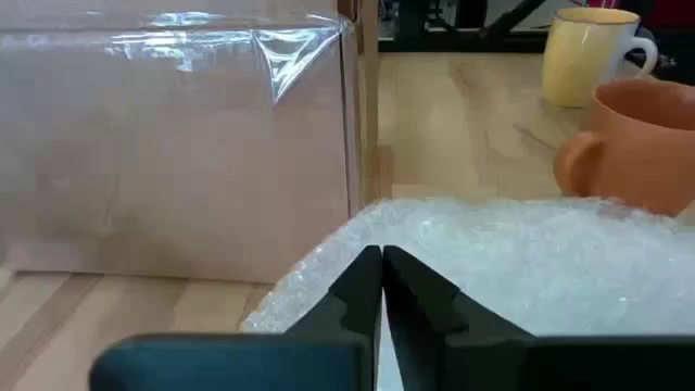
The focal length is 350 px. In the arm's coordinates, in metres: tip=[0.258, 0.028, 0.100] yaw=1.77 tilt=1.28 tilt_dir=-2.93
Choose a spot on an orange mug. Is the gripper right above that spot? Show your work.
Orange mug: at (643, 147)
Going straight down, the gripper lands: below the picture
Error right in the picture ≈ 0.180 m
Error up in the picture ≈ 0.128 m
Picture right, in the arm's axes = (cos(yaw), sin(yaw)) = (cos(1.77), sin(1.77)) = (-0.198, 0.980)
Picture up, in the arm's axes = (-sin(yaw), cos(yaw)) = (-0.980, -0.198)
Move = error right · picture right + error up · picture up = 0.180 · (-0.198, 0.980) + 0.128 · (-0.980, -0.198) = (-0.161, 0.151) m
New position = tip + move = (0.258, 0.028) + (-0.161, 0.151) = (0.097, 0.179) m
Distance to move = √((-0.161)² + 0.151²) = 0.221 m
Lined up (within 0.02 m)? 0.221 ≥ 0.02, so no
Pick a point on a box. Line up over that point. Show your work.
Box: at (178, 152)
Going straight down, the gripper lands: below the picture
Error right in the picture ≈ -0.106 m
Error up in the picture ≈ 0.093 m
Picture right, in the arm's axes = (cos(yaw), sin(yaw)) = (cos(1.77), sin(1.77)) = (-0.198, 0.980)
Picture up, in the arm's axes = (-sin(yaw), cos(yaw)) = (-0.980, -0.198)
Move = error right · picture right + error up · picture up = -0.106 · (-0.198, 0.980) + 0.093 · (-0.980, -0.198) = (-0.070, -0.122) m
New position = tip + move = (0.258, 0.028) + (-0.070, -0.122) = (0.188, -0.094) m
Distance to move = √((-0.070)² + (-0.122)²) = 0.141 m
Already lined up (within 0.02 m)? 0.141 ≥ 0.02, so no
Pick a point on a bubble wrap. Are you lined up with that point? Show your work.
Bubble wrap: at (521, 270)
Going straight down, the gripper lands: below the picture
Error right in the picture ≈ 0.088 m
Error up in the picture ≈ 0.065 m
Picture right, in the arm's axes = (cos(yaw), sin(yaw)) = (cos(1.77), sin(1.77)) = (-0.198, 0.980)
Picture up, in the arm's axes = (-sin(yaw), cos(yaw)) = (-0.980, -0.198)
Move = error right · picture right + error up · picture up = 0.088 · (-0.198, 0.980) + 0.065 · (-0.980, -0.198) = (-0.081, 0.073) m
New position = tip + move = (0.258, 0.028) + (-0.081, 0.073) = (0.177, 0.101) m
Distance to move = √((-0.081)² + 0.073²) = 0.109 m
Lined up (within 0.02 m)? 0.109 ≥ 0.02, so no
